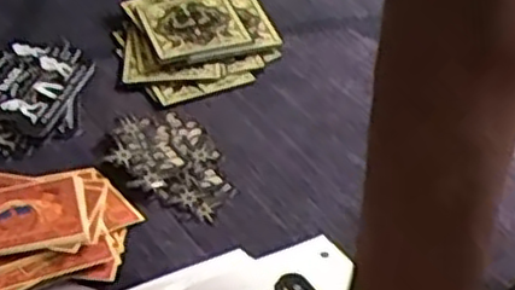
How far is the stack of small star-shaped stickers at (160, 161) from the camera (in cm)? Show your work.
Edges: (108, 132), (233, 192)
Physical size: about 8.6 cm
Apparent size = sqrt((233 - 108)^2 + (192 - 132)^2) = 139 px
Focal length: about 850 px
Distance from the camera = focal length * physical size / apparent size = 850 * 8.6 / 139 = 52.6 cm
